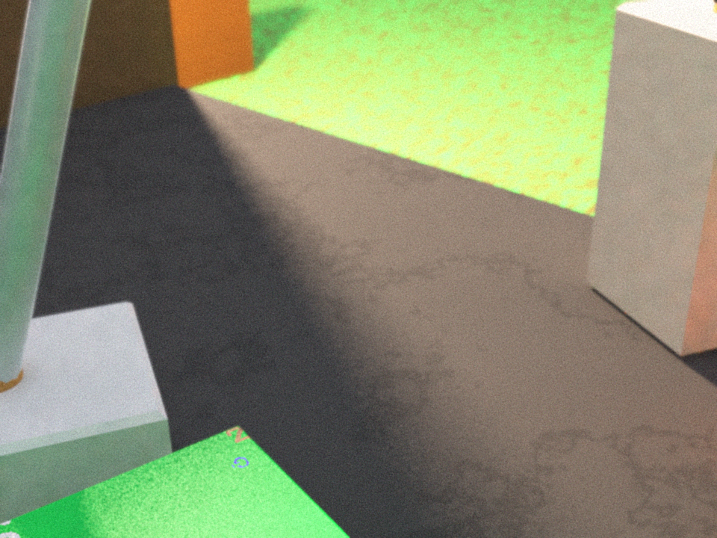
(1) Please identify which of the spot at (464, 150) and the spot at (417, 273) is nearest the camera.
Solution: The spot at (417, 273) is nearer.
(2) what depth is the spot at (87, 450) at
Solution: 0.240 meters or so.
(3) Length of the straight line joining the spot at (417, 273) and the spot at (16, 465)?
Solution: It's about 0.182 meters.
(4) distance from the spot at (464, 150) to the spot at (707, 16)?
Solution: It comes to 1.987 meters.
(5) Check: the spot at (707, 16) nearer than 0.4 meters to camera? True or false?
Solution: True
(6) What is the distance between the camera and the spot at (249, 518)?
Solution: Roughly 0.189 meters from the viewpoint.
(7) How far back from the lens is the spot at (16, 465)?
Solution: 0.234 meters from the camera.
